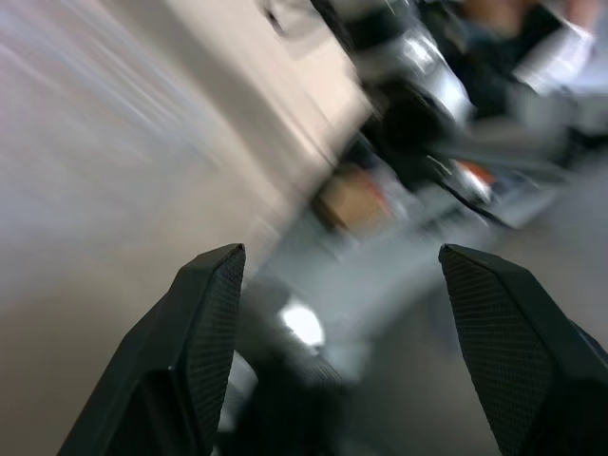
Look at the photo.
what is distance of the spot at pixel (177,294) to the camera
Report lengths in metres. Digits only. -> 0.072
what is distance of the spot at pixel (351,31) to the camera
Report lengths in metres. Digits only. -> 0.255
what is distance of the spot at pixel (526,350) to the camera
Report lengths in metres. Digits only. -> 0.067
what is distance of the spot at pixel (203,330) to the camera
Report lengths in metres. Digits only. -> 0.068
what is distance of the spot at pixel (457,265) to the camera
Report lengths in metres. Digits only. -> 0.093
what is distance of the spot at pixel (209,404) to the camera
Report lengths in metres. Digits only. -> 0.070
